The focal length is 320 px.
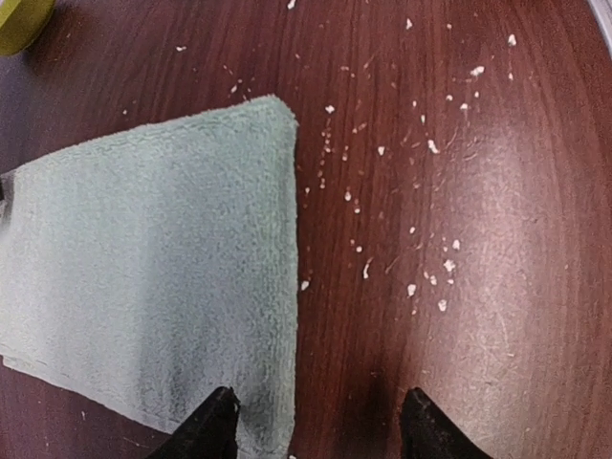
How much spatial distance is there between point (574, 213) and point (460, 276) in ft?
0.197

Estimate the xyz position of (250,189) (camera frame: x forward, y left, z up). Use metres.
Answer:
(0.129, 0.026, 0.020)

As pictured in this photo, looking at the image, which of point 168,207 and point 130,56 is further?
point 130,56

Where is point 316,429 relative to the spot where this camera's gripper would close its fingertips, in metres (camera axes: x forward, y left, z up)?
(0.021, 0.000, -0.024)

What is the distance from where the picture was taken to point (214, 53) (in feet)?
0.484

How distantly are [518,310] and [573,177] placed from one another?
63 millimetres

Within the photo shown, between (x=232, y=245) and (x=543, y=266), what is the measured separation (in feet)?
0.414

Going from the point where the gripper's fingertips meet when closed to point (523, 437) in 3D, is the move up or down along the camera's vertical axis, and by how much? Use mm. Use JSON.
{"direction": "down", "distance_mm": 29}

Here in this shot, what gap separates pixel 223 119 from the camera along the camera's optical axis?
138 mm

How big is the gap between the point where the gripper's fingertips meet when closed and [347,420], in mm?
29

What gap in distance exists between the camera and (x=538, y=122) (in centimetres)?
11.2

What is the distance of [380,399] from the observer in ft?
0.365

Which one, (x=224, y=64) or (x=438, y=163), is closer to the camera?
(x=438, y=163)

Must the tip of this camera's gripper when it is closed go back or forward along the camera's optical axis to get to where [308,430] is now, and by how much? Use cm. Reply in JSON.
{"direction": "forward", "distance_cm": 2.2}

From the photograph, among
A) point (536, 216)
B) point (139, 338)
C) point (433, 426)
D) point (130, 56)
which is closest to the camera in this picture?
point (433, 426)

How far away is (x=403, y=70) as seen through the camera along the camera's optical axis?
12.6cm

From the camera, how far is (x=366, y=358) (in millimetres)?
115

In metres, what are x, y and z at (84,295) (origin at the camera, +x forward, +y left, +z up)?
(0.140, 0.123, -0.030)

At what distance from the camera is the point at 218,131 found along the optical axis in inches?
5.40

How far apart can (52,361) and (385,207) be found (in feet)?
0.695

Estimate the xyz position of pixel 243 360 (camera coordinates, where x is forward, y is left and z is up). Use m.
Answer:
(0.120, 0.028, -0.048)

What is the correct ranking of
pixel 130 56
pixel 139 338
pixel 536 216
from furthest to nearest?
pixel 130 56 → pixel 139 338 → pixel 536 216

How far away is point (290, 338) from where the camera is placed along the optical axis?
12.0 cm

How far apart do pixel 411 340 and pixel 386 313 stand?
0.014 m

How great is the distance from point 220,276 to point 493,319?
0.109m

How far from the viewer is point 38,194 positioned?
0.164m
